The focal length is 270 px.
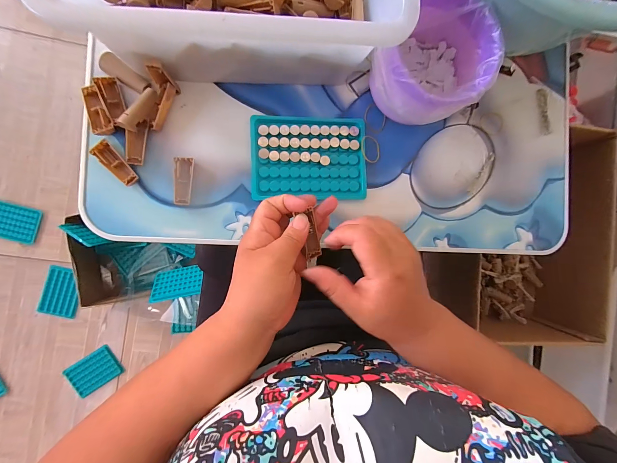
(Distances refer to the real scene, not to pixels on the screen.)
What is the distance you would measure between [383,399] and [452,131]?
31.7 cm

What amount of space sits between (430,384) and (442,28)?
344mm

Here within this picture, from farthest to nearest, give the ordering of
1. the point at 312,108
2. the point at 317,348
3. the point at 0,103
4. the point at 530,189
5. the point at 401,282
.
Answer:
the point at 0,103 → the point at 530,189 → the point at 312,108 → the point at 317,348 → the point at 401,282

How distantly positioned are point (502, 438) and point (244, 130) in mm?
340

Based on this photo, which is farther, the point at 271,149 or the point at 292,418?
the point at 271,149

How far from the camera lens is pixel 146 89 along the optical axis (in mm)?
288

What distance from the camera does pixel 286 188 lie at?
313mm

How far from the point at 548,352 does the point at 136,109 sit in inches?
37.19

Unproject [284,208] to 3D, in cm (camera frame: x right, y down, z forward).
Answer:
(-2.3, -2.2, 26.0)

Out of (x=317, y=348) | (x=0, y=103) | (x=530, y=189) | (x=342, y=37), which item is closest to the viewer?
(x=342, y=37)

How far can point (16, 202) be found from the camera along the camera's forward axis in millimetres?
751

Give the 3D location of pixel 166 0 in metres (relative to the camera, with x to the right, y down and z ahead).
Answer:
(-0.141, -0.228, 0.271)

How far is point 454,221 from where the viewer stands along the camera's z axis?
0.344m

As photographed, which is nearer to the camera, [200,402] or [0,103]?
[200,402]

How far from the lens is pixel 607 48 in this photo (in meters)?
0.769

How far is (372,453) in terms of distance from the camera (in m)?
0.175

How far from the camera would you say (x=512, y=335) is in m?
0.589

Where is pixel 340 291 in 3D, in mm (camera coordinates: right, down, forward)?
(27, 50, 229)

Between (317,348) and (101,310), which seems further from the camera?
(101,310)

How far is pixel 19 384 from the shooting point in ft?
2.376

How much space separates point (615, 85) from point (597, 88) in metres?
0.050

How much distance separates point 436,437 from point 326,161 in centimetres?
26.0

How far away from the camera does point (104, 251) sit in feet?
2.396
